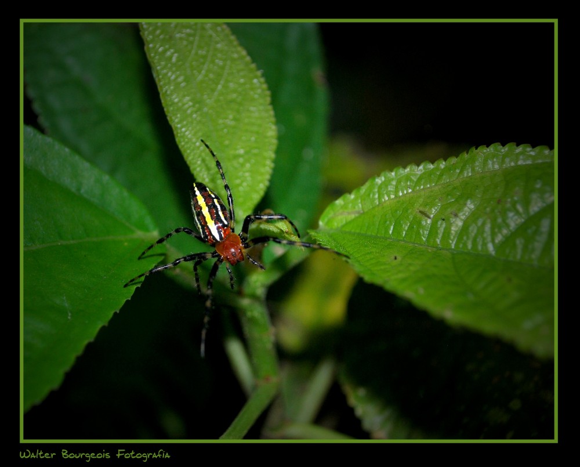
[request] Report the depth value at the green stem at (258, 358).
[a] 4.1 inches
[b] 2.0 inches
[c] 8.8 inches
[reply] [a] 4.1 inches
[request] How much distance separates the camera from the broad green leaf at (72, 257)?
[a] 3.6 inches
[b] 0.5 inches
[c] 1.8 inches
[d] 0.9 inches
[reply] [a] 3.6 inches
